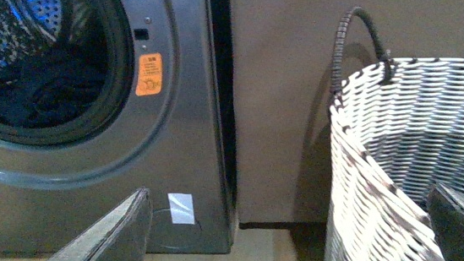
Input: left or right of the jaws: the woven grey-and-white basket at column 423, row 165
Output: Right.
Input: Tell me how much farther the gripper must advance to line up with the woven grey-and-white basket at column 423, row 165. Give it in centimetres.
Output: Around 29.4 cm.
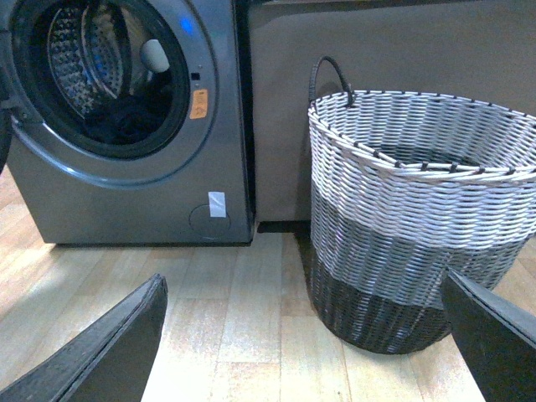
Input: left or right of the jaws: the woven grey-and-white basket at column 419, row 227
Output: Right.
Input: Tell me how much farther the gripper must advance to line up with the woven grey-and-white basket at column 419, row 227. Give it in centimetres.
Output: Around 31.1 cm.
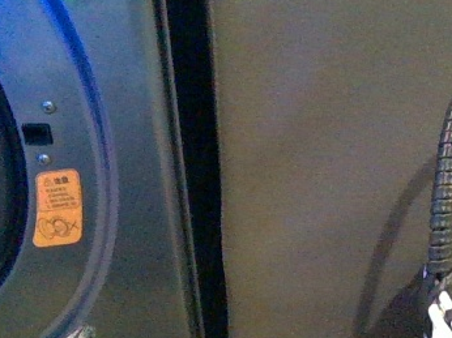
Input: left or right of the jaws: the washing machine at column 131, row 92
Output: Left.
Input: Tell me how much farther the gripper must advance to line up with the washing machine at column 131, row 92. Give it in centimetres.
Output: Around 24.5 cm.
